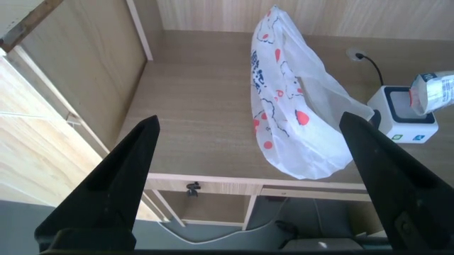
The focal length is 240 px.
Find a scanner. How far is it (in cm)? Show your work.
Location: (404, 117)
Edges: (378, 90), (424, 142)
Size in the image = √((424 − 378)² + (142 − 90)²) = 69 px
Physical size ≈ 14.3 cm
Distance = focal length × physical size / size in the image = 240 × 14.3 / 69 = 49.7 cm
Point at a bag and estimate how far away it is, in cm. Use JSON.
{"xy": [294, 113], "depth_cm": 40.9}
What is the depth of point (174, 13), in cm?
67.5
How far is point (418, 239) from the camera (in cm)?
7.6
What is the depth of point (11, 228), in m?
1.08
